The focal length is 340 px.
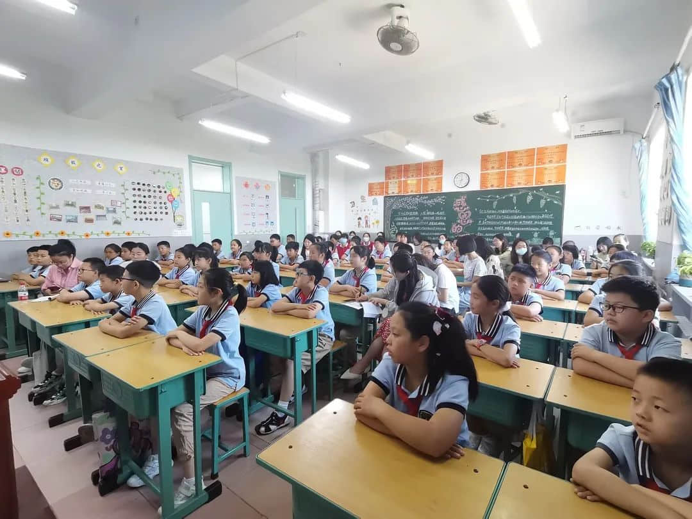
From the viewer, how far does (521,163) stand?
741 cm

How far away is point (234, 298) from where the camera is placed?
225 cm

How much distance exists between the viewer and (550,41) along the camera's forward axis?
3846 millimetres

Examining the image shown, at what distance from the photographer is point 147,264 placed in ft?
7.52

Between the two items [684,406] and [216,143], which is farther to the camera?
[216,143]

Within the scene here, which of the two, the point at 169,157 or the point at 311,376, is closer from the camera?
the point at 311,376

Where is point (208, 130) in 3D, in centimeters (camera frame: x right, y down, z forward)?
(-289, -271, 707)

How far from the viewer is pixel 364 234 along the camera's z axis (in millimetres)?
9391

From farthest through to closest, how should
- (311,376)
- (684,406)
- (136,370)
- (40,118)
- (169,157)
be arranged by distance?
1. (169,157)
2. (40,118)
3. (311,376)
4. (136,370)
5. (684,406)

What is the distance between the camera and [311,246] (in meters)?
4.08

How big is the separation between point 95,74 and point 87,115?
45.7 inches

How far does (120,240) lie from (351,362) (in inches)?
195

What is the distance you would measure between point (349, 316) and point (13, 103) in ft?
18.6

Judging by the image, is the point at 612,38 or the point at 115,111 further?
the point at 115,111

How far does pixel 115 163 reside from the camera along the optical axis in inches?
226

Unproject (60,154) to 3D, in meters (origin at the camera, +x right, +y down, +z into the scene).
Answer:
(-4.38, -1.61, 5.17)

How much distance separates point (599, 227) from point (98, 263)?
8.28 meters

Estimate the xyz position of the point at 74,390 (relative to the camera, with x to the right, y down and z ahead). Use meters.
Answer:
(-2.13, 1.03, 2.64)

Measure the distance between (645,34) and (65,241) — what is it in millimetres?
7466

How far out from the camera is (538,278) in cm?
353

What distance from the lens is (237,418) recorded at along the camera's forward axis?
260 centimetres

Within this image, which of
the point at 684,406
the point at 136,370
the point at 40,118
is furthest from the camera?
the point at 40,118

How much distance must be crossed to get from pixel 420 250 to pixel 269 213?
3.78 meters
